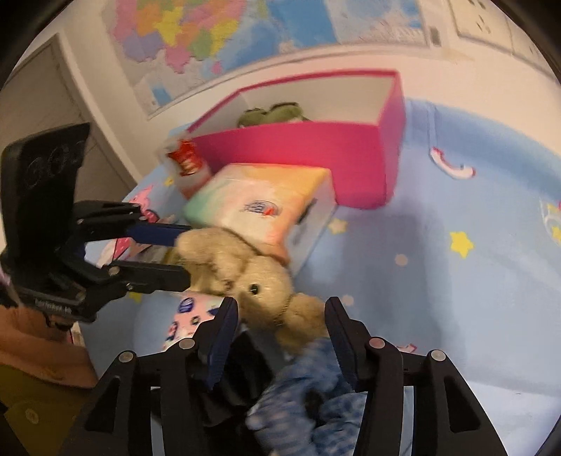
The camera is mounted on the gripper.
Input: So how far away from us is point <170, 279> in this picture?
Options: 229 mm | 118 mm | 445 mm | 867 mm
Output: 118 mm
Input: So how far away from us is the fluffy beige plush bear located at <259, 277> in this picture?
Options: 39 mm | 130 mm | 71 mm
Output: 130 mm
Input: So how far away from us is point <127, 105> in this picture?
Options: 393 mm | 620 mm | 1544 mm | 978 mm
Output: 620 mm
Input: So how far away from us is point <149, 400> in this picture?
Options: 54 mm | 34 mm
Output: 54 mm
